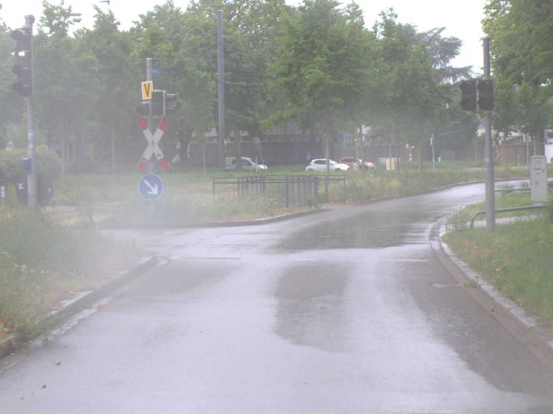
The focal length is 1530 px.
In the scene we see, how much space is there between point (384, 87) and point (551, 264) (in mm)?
33723

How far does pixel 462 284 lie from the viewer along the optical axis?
19.2 metres

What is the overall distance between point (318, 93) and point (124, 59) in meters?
11.2

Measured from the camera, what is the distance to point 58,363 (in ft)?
39.8

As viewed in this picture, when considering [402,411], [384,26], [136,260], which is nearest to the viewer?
[402,411]

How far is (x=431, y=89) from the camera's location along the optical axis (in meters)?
72.2

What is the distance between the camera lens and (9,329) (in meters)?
12.4

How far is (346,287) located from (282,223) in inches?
723

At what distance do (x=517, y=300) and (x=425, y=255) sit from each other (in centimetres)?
825

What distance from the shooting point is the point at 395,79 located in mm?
59143

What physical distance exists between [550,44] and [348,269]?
3895 centimetres

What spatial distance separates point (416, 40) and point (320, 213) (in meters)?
25.6

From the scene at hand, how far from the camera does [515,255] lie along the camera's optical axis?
22.0 meters

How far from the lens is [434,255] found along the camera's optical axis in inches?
975

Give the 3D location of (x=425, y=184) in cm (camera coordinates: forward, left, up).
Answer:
(6116, -596, 90)

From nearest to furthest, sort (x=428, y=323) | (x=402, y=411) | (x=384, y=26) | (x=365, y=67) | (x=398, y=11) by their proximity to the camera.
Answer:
(x=402, y=411), (x=428, y=323), (x=365, y=67), (x=384, y=26), (x=398, y=11)

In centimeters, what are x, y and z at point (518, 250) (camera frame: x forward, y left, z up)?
(2230, -355, -63)

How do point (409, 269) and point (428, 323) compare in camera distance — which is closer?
point (428, 323)

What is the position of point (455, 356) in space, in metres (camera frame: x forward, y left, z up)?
(12.26, -1.44, -1.19)

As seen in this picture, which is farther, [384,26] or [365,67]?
[384,26]

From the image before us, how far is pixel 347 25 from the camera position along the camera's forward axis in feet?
174

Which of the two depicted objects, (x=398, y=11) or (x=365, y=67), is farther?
(x=398, y=11)

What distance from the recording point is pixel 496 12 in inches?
3082
